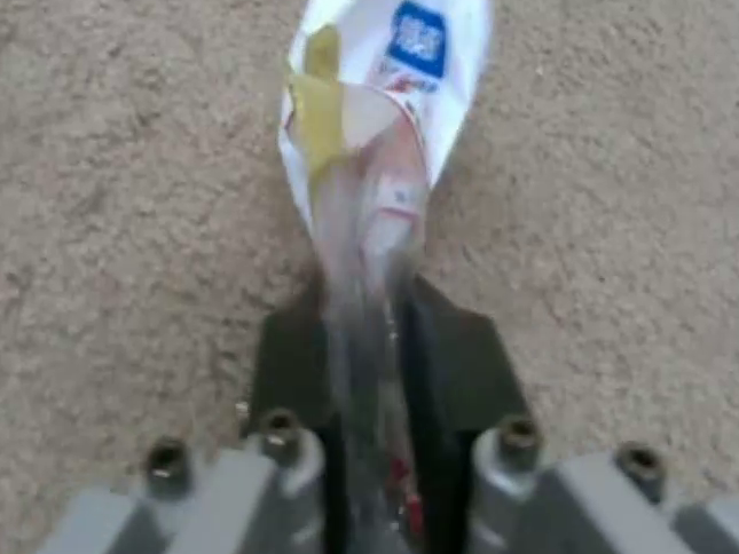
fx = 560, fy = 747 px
What is the depth value of the crumpled white packet near (387, 60)?

approximately 13.8 centimetres

What is the depth value of pixel (505, 488)?

approximately 8.3 centimetres

What is the depth value of pixel (347, 58)?

approximately 13.8 centimetres

What is the depth value of pixel (362, 15)?

approximately 13.9 centimetres

